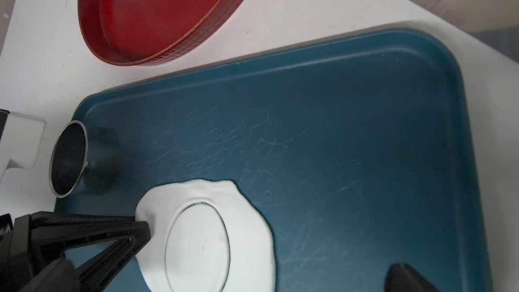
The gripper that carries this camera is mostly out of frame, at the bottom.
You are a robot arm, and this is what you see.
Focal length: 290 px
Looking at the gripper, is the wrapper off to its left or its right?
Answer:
The side of the gripper that the wrapper is on is the left.
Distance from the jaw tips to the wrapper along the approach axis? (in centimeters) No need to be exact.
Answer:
Moving straight along its axis, the tool tip reaches the level of the wrapper after 9 cm.
